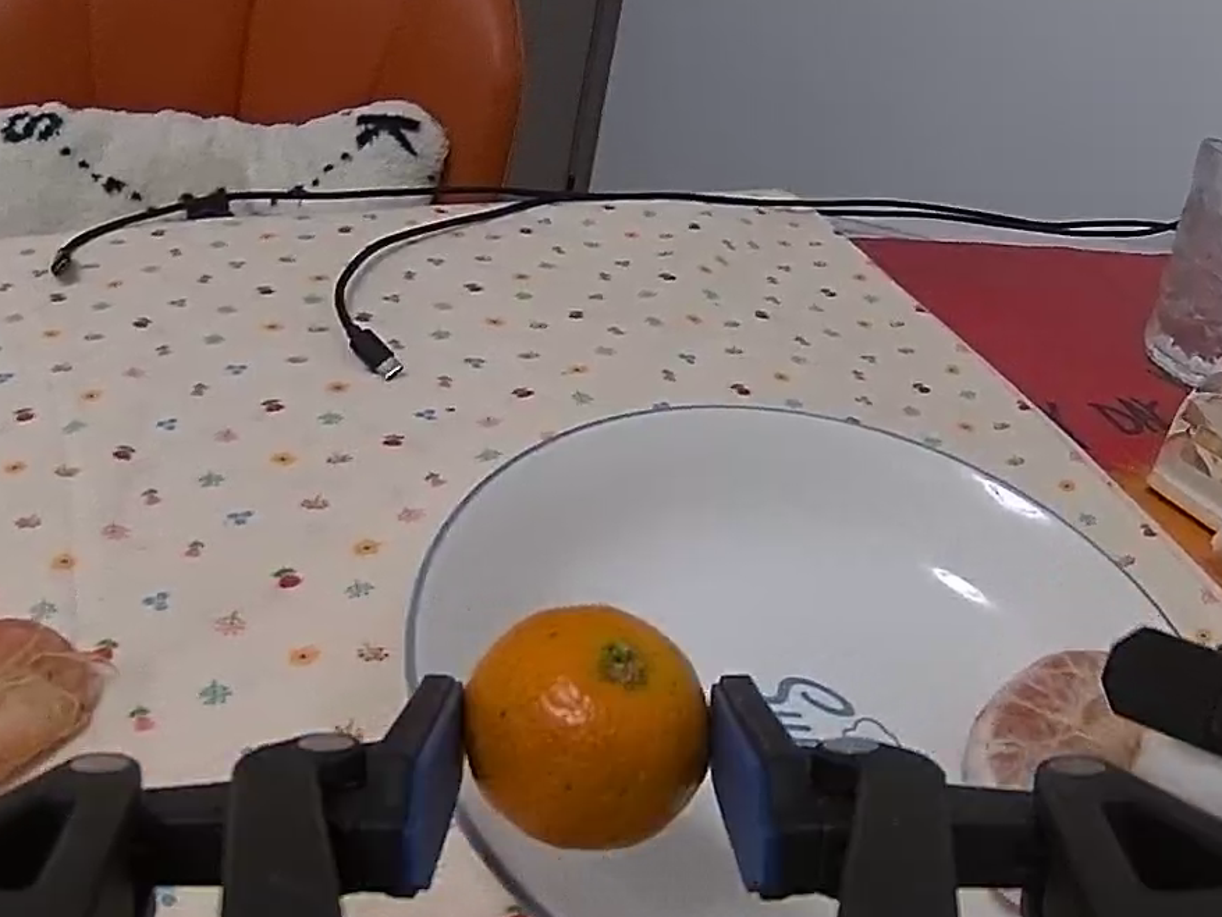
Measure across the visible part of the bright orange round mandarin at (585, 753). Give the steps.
Real size ≈ 3.6 cm
Edge pixels: (585, 605), (585, 849)
Apparent size = 849 - 605 = 244 px
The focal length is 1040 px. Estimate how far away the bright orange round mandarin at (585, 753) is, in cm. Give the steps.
Distance from the camera = focal length · real size / apparent size = 1040 · 3.6 / 244 = 15.3 cm
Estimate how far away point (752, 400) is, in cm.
40.1
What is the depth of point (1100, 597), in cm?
27.5
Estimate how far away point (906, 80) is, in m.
1.134
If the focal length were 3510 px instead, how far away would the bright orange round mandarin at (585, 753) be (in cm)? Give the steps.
Distance from the camera = focal length · real size / apparent size = 3510 · 3.6 / 244 = 51.8 cm
